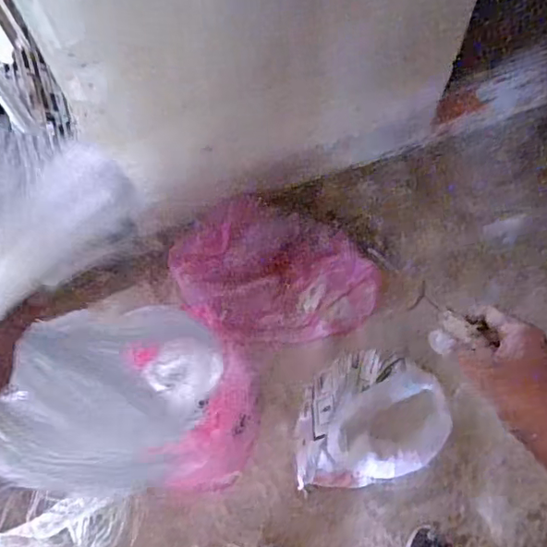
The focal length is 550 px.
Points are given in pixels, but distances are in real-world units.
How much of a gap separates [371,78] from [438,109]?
0.702 feet

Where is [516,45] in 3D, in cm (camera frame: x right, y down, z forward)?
(64.0, -59.8, 144.8)

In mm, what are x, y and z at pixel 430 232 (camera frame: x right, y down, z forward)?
(468, -123, 1647)

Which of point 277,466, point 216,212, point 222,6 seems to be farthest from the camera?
point 216,212

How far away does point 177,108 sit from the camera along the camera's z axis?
51.69 inches

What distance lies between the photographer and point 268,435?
141.3 cm

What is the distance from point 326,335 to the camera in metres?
1.487

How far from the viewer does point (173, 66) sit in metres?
1.218

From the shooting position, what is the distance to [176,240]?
4.989 feet

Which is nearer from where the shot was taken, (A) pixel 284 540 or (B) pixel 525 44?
(A) pixel 284 540

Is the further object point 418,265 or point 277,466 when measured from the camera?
point 418,265

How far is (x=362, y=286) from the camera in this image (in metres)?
1.643

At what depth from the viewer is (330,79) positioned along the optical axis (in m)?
1.470

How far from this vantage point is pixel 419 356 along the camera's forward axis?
1.399 m

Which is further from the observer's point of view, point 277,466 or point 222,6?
point 277,466

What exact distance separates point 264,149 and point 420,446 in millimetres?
874

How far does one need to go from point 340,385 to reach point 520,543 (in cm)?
53.2

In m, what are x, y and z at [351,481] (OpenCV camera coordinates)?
(0.191, 0.511, 1.352)

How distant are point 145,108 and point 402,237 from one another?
2.741 ft

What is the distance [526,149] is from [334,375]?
33.39 inches

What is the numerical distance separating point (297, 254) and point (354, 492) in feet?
2.230

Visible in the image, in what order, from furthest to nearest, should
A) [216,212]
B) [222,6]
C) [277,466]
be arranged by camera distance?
[216,212] > [277,466] > [222,6]

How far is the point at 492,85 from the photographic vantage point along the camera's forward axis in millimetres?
1504
